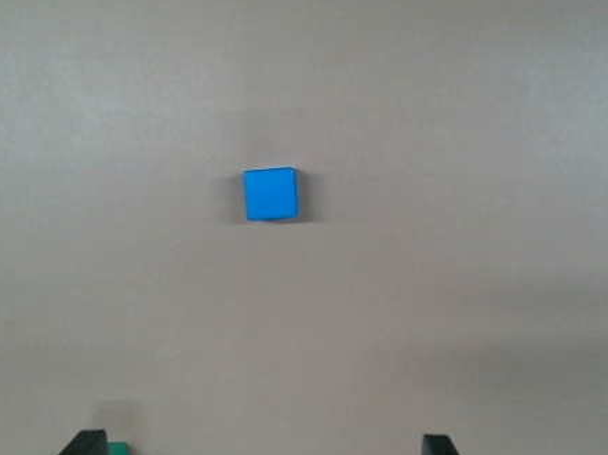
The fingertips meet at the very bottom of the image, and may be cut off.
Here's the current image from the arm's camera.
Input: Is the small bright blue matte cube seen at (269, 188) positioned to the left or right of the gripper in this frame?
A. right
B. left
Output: B.
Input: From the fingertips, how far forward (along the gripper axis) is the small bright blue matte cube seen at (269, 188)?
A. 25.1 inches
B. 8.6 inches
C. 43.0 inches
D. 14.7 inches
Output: D.
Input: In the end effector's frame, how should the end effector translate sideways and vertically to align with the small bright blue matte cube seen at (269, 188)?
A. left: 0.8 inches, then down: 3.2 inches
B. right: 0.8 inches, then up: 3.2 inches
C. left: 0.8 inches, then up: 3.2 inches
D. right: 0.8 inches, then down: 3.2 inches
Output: C.
